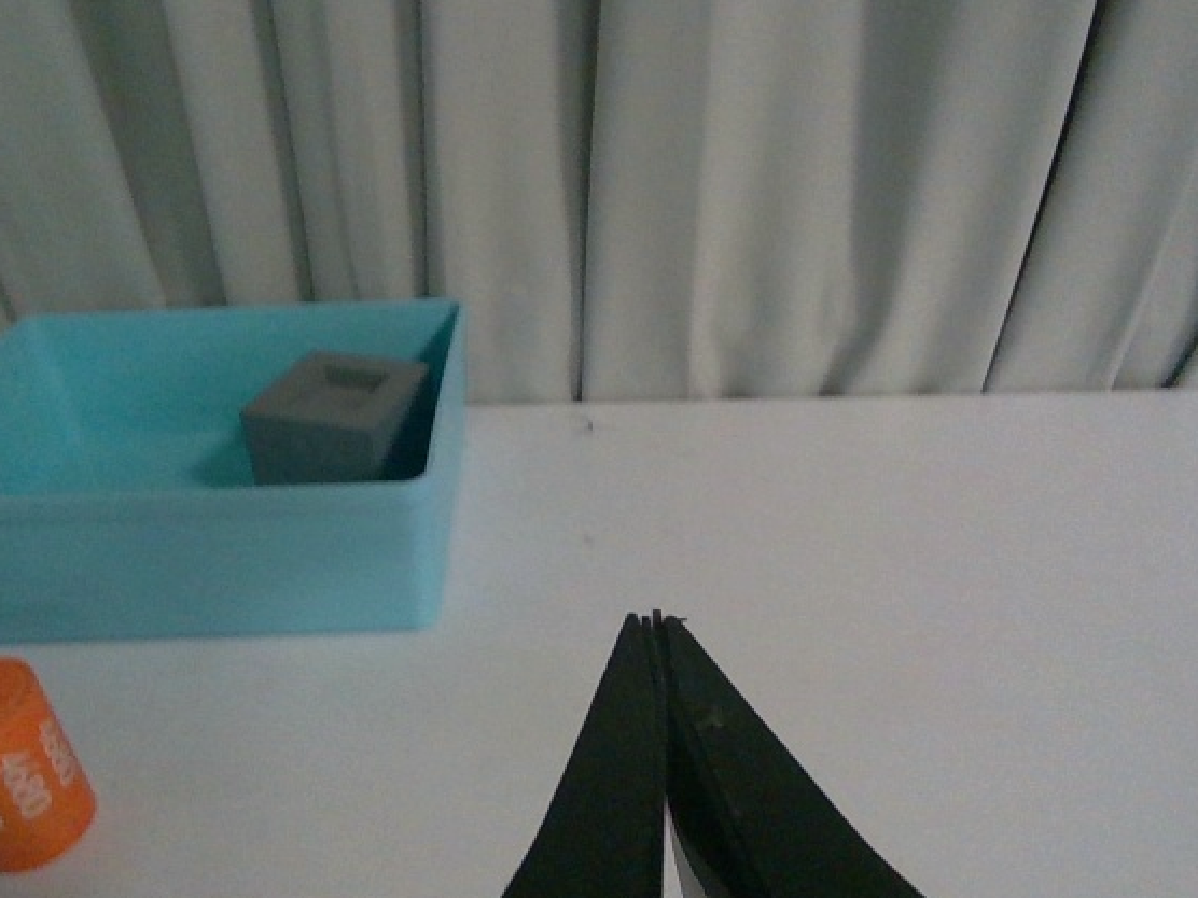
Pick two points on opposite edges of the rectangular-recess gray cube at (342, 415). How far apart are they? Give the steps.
True span: about 9.9 cm
Opposite edges: (242, 419), (408, 414)
Span in the image = sqrt((408 - 242)^2 + (419 - 414)^2) = 166 px
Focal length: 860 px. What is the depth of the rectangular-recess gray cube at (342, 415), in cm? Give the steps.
Depth = focal length * true span / span in the image = 860 * 9.9 / 166 = 51.3 cm
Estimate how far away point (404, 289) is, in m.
0.632
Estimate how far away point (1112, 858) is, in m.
0.356
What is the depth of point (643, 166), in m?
0.575
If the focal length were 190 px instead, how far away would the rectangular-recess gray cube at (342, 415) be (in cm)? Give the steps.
Depth = focal length * true span / span in the image = 190 * 9.9 / 166 = 11.3 cm
